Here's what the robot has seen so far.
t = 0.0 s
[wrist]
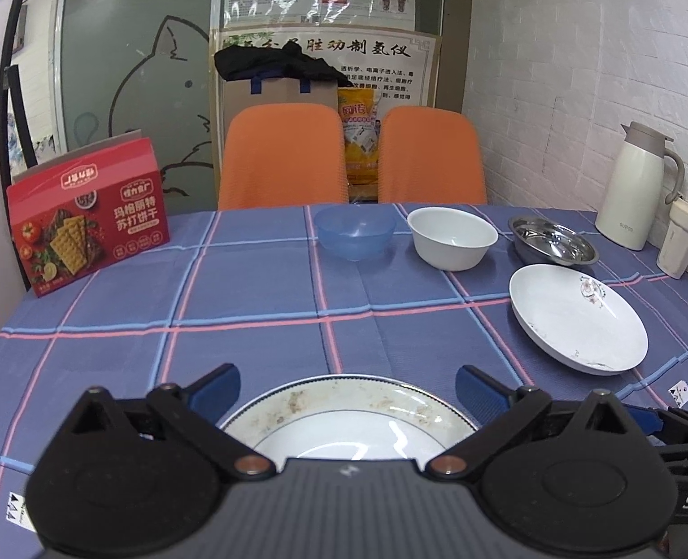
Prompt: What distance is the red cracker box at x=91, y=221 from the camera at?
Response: About 13.0 in from the camera.

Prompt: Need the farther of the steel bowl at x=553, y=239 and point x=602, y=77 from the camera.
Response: Point x=602, y=77 is further away.

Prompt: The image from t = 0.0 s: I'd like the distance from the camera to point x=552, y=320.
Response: The depth is 12.0 in.

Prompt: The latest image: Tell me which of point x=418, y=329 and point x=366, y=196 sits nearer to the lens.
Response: Point x=418, y=329, by the look of it.

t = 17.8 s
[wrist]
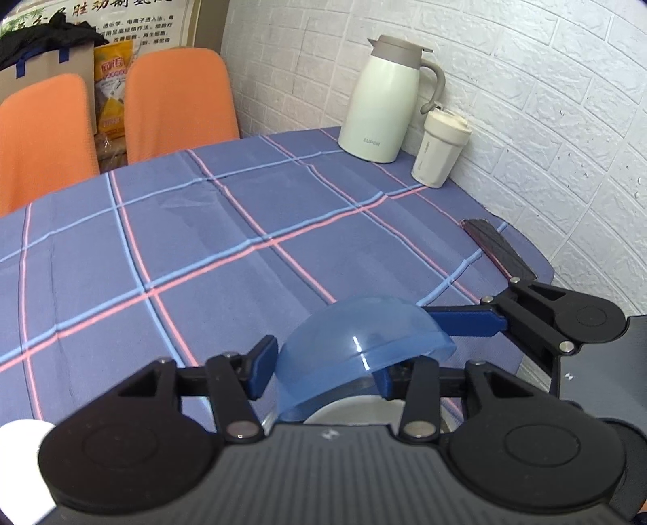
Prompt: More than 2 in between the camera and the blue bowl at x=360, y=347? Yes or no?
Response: Yes

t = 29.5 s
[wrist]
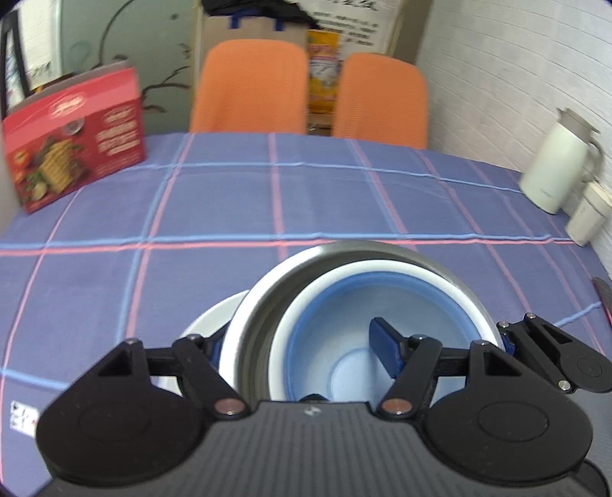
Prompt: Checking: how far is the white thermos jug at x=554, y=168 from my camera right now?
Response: I'd estimate 17.8 in.

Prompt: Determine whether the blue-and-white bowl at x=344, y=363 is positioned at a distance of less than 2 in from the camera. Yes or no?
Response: No

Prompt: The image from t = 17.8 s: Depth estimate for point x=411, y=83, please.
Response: Depth: 18.4 in.

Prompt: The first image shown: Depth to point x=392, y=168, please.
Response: About 37.0 in from the camera.

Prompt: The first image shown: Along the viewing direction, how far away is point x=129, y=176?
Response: That's 13.8 in.

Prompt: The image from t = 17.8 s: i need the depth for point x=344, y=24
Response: Its depth is about 23.1 in.

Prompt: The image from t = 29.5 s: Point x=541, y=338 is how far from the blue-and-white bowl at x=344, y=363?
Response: ~4.7 in

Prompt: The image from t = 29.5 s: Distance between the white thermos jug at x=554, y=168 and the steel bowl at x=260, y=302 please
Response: Close to 27.1 in.

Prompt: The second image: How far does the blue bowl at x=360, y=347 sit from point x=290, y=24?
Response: My estimate is 39.3 in.

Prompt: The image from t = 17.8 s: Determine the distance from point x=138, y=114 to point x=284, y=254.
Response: I get 28.3 in.

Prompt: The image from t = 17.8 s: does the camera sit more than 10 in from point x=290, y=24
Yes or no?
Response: Yes

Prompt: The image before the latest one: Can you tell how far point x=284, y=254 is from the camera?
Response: Close to 12.8 in.

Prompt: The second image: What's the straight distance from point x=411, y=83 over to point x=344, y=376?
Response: It comes to 21.4 in.

